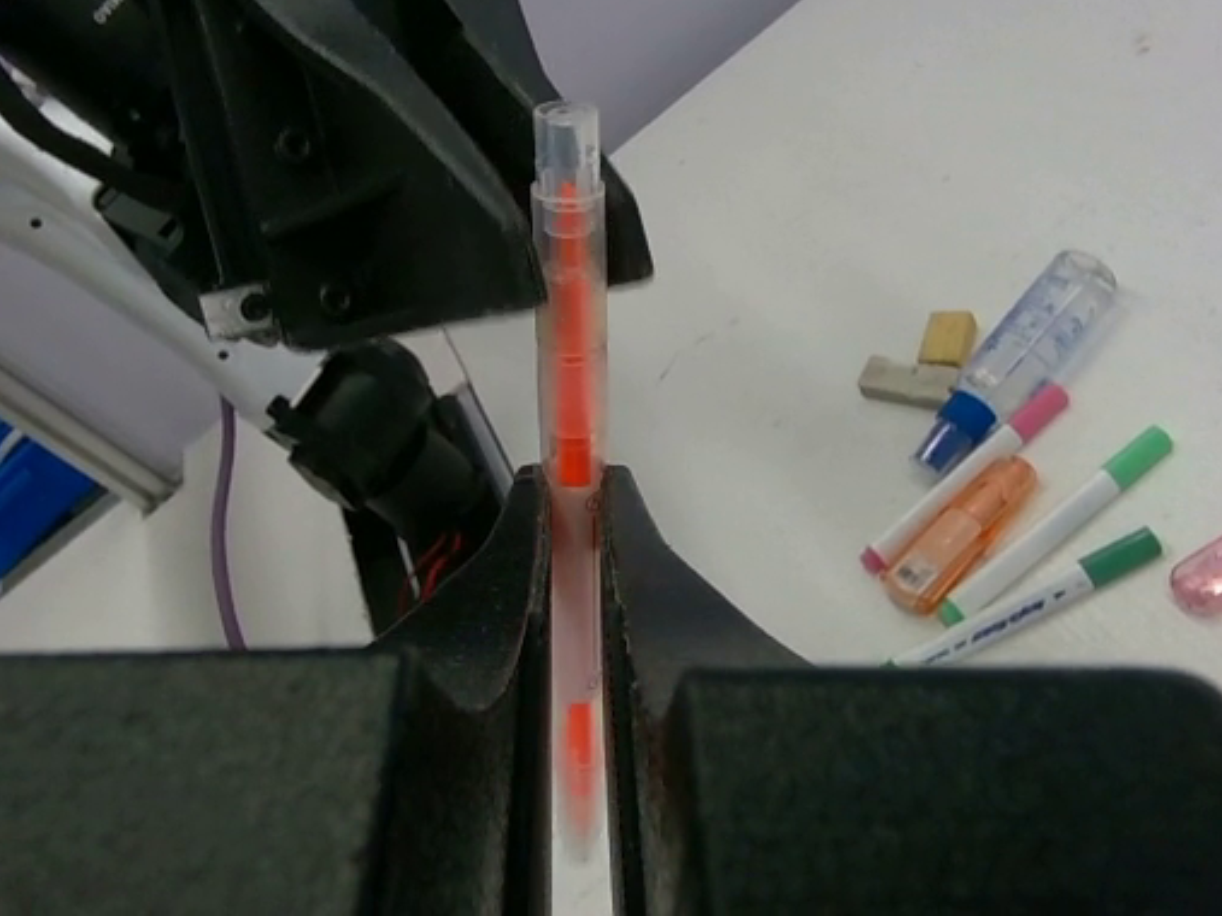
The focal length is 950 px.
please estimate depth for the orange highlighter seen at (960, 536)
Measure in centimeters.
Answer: 41.3
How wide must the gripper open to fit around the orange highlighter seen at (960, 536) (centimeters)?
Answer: 2.5
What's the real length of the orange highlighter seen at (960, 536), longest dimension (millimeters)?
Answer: 85
